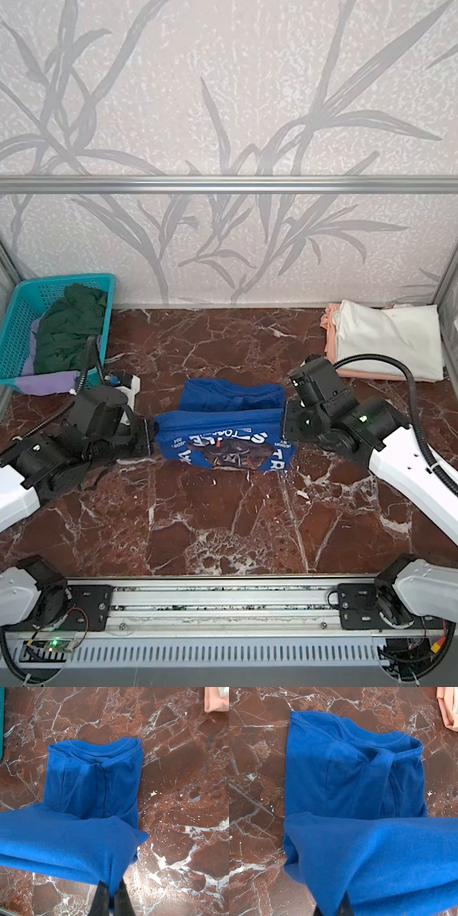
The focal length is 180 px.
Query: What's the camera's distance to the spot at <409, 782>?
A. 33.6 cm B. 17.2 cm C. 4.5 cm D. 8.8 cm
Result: A
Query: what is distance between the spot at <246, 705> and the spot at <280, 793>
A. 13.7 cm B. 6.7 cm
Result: A
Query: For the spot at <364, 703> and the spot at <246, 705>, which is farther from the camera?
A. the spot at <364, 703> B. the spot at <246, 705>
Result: A
